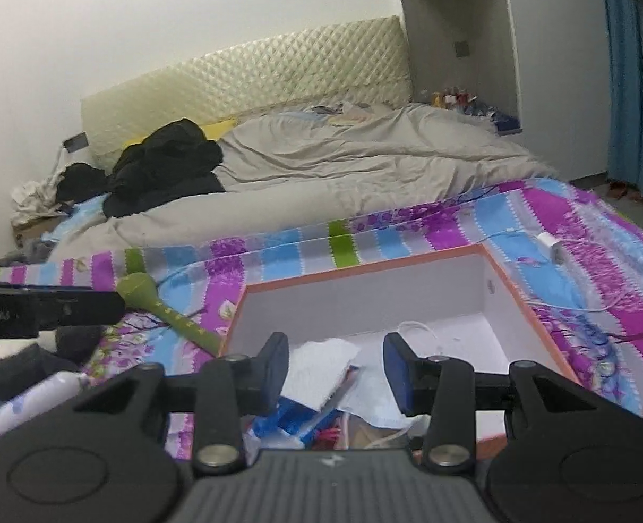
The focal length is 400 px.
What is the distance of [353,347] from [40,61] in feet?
8.008

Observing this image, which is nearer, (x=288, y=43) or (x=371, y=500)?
(x=371, y=500)

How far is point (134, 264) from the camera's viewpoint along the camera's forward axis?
33.14 inches

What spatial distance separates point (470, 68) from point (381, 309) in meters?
1.997

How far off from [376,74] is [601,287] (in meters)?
1.752

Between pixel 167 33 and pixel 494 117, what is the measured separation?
178.7 centimetres

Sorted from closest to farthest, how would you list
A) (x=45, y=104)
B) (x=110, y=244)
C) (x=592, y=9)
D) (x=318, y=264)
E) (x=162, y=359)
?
(x=162, y=359) < (x=318, y=264) < (x=110, y=244) < (x=592, y=9) < (x=45, y=104)

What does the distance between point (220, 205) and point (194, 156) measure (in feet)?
1.345

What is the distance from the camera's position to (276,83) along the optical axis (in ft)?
6.187

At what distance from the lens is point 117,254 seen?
2.763 feet

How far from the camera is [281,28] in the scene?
1827mm

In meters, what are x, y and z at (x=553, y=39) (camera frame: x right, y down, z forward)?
(1.167, -1.114, 1.504)

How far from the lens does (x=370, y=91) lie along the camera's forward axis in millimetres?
1935

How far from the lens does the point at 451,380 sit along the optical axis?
0.274 ft

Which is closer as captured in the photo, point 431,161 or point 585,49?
point 431,161

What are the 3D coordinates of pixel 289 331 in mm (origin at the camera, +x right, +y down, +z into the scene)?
(-48, 104, 578)

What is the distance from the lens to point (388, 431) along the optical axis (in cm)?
35.6

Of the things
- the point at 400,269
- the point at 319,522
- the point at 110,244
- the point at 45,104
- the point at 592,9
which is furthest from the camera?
the point at 45,104

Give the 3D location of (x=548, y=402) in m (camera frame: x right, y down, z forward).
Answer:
(0.051, 0.033, 0.075)

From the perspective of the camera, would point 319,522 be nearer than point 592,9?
Yes

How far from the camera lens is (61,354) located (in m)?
0.586

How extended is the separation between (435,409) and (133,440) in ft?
0.185

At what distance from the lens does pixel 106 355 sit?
2.090 ft
